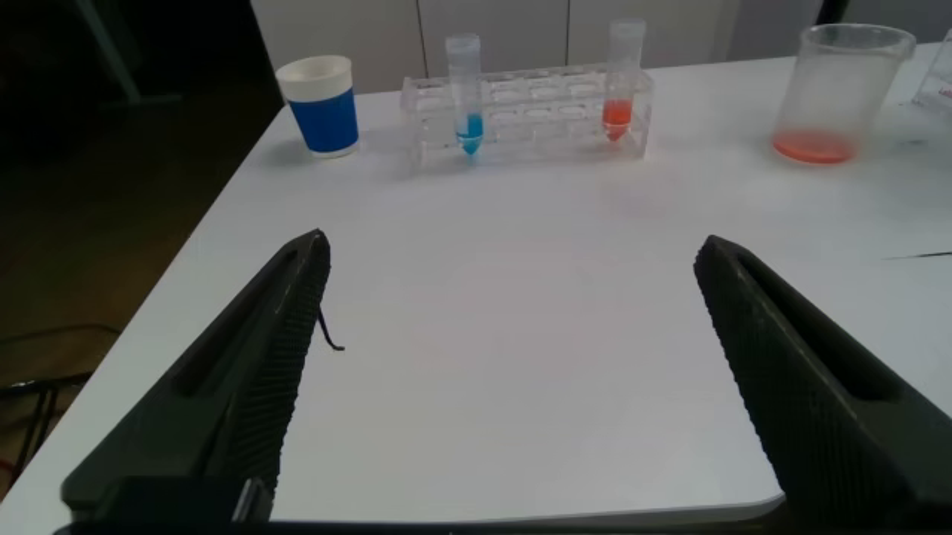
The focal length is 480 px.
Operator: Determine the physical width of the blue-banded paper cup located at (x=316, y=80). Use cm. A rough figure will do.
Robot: 6 cm
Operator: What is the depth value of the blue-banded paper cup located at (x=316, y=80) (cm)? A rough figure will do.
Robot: 47 cm
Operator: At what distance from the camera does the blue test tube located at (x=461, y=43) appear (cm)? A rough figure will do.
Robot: 43 cm
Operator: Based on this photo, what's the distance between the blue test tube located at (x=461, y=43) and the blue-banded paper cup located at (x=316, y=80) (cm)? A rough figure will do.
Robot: 15 cm
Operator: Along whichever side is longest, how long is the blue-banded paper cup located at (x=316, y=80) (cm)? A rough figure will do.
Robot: 11 cm
